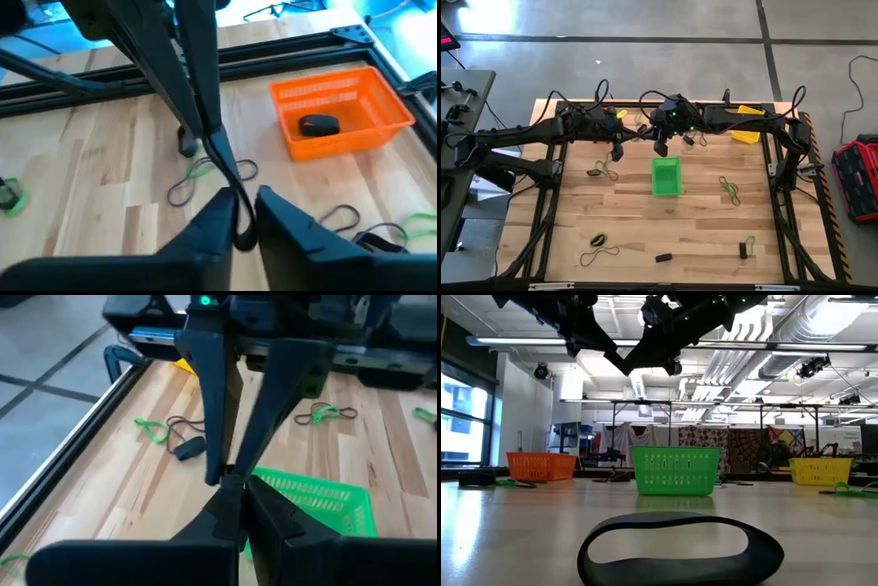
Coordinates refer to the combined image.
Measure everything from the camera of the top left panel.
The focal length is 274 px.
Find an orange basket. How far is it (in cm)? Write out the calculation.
Position in the image: (342, 110)
Edge pixels: (336, 71), (350, 152)
Apparent size = sqrt((350 - 336)^2 + (152 - 71)^2) = 82 px
Physical size ≈ 11.5 cm
Depth = focal length * physical size / apparent size = 274 * 11.5 / 82 = 38.4 cm
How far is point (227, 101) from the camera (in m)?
0.457
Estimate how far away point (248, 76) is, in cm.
48.3
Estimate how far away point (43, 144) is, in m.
0.449
